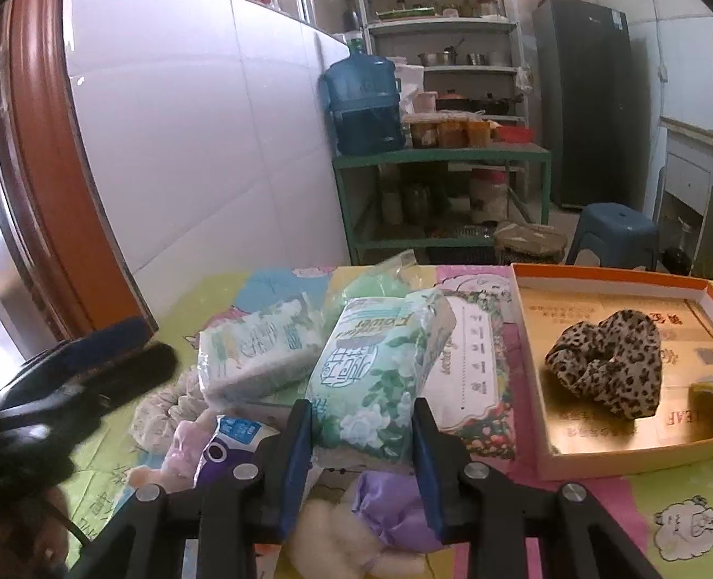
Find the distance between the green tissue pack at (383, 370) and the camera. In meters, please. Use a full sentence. The green tissue pack at (383, 370) has a depth from the camera of 0.121 m.
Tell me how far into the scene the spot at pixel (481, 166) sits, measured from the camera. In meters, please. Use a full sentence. The spot at pixel (481, 166) lies at roughly 1.649 m from the camera.
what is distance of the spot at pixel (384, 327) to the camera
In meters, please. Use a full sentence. The spot at pixel (384, 327) is at a depth of 0.139 m.
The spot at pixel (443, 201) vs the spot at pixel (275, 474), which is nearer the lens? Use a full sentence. From the camera's viewpoint, the closer of the spot at pixel (443, 201) and the spot at pixel (275, 474) is the spot at pixel (275, 474).
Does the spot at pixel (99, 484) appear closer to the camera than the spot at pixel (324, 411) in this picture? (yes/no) No.
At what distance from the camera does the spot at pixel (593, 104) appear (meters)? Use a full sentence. From where the picture was taken, the spot at pixel (593, 104) is about 1.413 m away.
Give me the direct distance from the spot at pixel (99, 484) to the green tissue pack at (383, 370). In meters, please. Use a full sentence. Going straight from the spot at pixel (99, 484) to the green tissue pack at (383, 370) covers 0.286 m.
